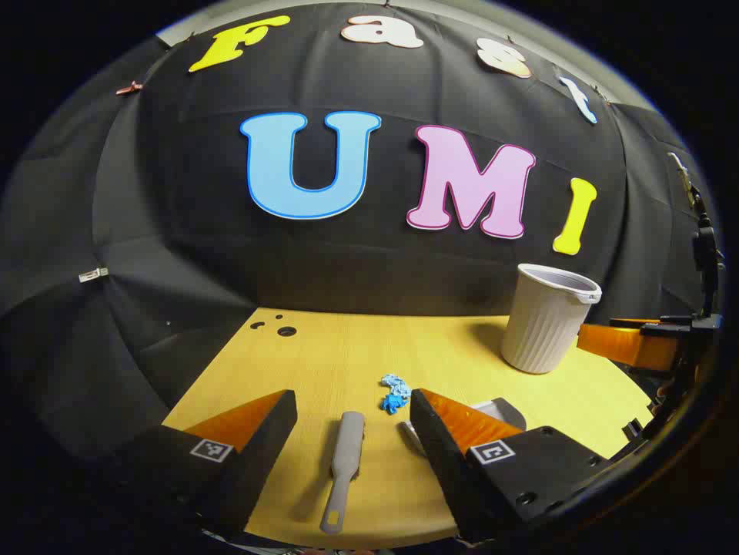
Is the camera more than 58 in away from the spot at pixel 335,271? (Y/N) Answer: N
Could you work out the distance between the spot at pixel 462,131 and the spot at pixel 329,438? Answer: Approx. 783 mm
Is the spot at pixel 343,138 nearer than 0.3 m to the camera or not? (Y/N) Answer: N
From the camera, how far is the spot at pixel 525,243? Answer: Approx. 615 mm
